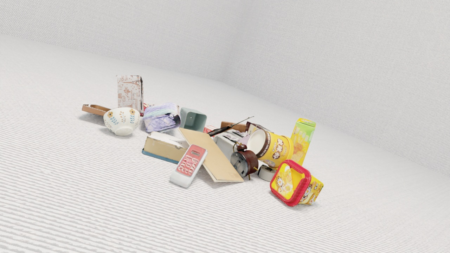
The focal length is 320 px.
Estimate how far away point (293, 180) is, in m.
0.899
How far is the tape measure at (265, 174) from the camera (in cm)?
108.0
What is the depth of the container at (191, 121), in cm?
135.3
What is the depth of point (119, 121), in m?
0.999
